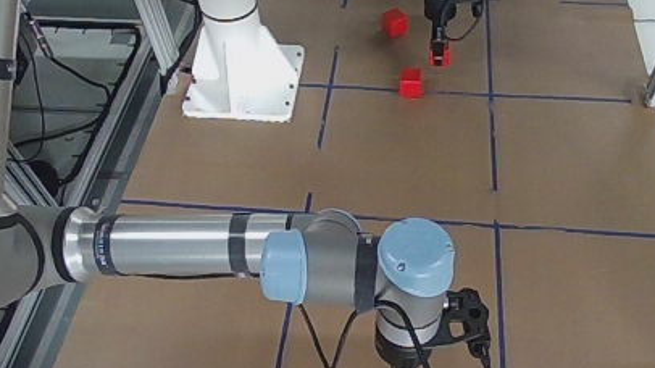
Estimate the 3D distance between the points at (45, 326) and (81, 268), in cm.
154.3
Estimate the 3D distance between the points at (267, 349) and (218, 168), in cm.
46.0
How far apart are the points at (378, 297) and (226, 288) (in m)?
0.632
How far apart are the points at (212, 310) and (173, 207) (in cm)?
27.3
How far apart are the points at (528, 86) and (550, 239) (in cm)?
46.7
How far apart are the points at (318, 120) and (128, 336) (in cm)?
64.0
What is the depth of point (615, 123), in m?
1.410
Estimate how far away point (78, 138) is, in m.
2.373
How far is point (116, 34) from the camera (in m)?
2.793
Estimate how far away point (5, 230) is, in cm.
61.2
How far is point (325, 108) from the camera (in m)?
1.439
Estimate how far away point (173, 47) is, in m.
1.412
